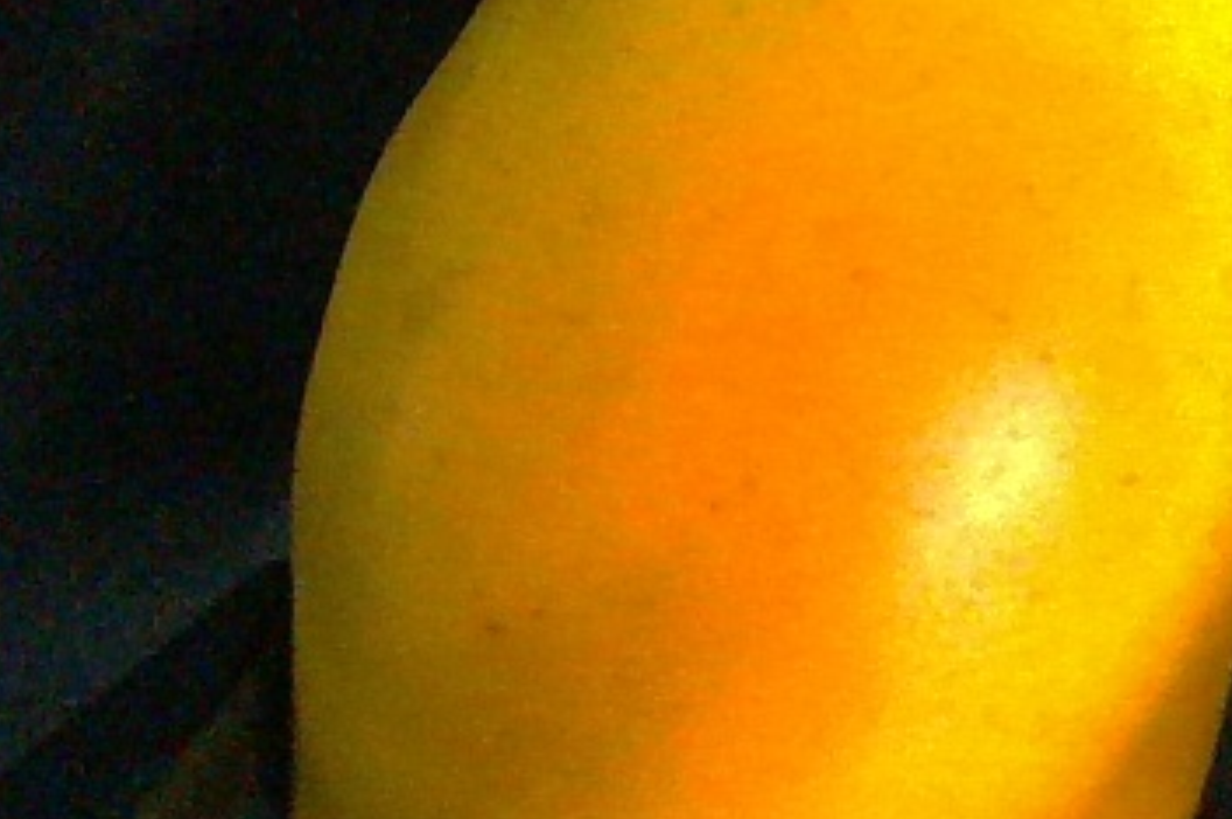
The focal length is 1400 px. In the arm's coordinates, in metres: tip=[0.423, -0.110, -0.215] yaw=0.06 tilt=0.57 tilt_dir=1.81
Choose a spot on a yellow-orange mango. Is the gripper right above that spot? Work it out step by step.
Yellow-orange mango: at (817, 232)
Where the gripper would land: (820, 599)
Gap right in the picture ~ 0.000 m
Gap up in the picture ~ 0.024 m
Picture right, in the arm's axes = (cos(yaw), sin(yaw)) = (cos(0.06), sin(0.06)) = (0.998, 0.060)
Picture up, in the arm's axes = (-sin(yaw), cos(yaw)) = (-0.060, 0.998)
Move = gap right * picture right + gap up * picture up = 0.000 * (0.998, 0.060) + 0.024 * (-0.060, 0.998) = (-0.001, 0.024) m
Goal = tip + move = (0.423, -0.110) + (-0.001, 0.024) = (0.422, -0.086) m
Distance to move = sqrt((-0.001)**2 + 0.024**2) = 0.024 m
Lined up (within 0.02 m)? 0.024 >= 0.02, so no
